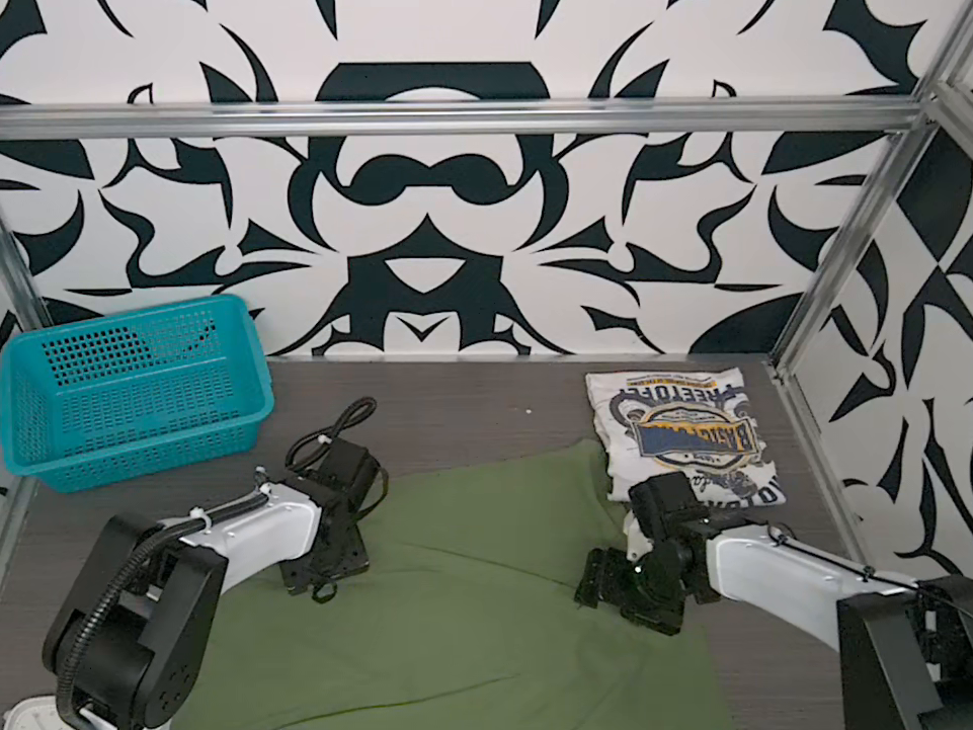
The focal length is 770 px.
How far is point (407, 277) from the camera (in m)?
1.175
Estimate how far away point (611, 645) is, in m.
0.923
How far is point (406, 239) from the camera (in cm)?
111.5
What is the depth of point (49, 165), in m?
1.028
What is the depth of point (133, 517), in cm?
56.6
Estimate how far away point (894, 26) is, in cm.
88.7
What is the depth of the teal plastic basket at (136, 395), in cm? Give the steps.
Actual span ~ 36.9 cm
Opposite edges: (0, 417), (271, 373)
Apparent span = sqrt((271 - 0)**2 + (417 - 373)**2) = 275 px
Distance = focal length * actual span / apparent span = 770 * 36.9 / 275 = 103.3 cm
